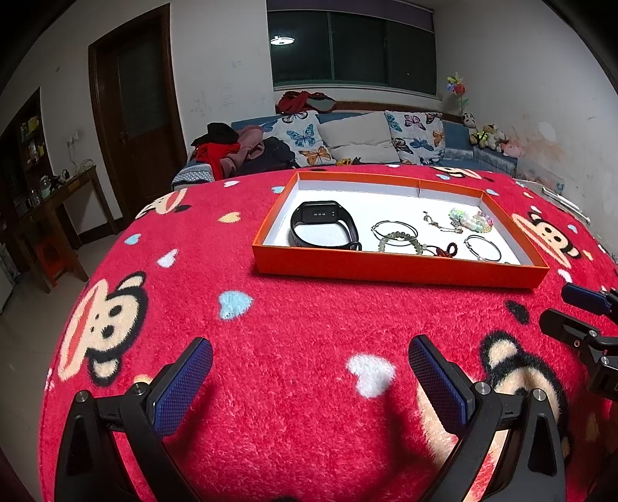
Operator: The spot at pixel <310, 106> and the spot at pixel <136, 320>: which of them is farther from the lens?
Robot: spot at pixel <310, 106>
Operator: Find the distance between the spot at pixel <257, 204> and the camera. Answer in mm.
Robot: 371
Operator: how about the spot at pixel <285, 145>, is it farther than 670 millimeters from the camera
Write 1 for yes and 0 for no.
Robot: 1
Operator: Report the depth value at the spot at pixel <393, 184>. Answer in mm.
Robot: 358
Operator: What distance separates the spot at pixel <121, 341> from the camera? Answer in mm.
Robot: 174
